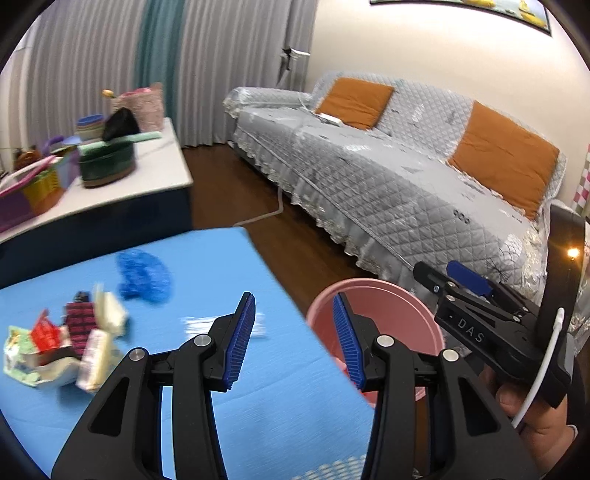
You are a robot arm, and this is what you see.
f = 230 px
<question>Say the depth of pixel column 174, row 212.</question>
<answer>363 millimetres</answer>
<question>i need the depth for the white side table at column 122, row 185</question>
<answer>324 millimetres</answer>
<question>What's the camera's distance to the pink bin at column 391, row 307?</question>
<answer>418 millimetres</answer>
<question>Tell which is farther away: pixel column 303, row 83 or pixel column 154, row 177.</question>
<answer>pixel column 303, row 83</answer>
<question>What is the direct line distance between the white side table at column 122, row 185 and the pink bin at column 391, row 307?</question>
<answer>577 millimetres</answer>
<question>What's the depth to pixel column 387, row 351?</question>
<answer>69 millimetres</answer>
